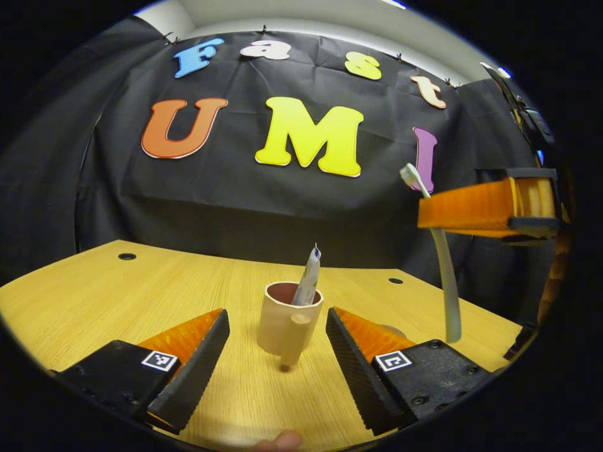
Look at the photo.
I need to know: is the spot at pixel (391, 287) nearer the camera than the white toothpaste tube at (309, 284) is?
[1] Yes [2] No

2

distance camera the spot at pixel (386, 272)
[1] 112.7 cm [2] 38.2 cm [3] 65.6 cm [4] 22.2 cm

3

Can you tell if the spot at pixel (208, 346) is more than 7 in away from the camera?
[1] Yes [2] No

2

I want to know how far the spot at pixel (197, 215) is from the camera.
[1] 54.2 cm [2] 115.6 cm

1

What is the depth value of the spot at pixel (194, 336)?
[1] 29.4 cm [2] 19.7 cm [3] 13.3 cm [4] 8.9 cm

4

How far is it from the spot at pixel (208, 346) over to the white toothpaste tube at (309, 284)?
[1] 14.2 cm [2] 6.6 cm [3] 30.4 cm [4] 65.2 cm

1

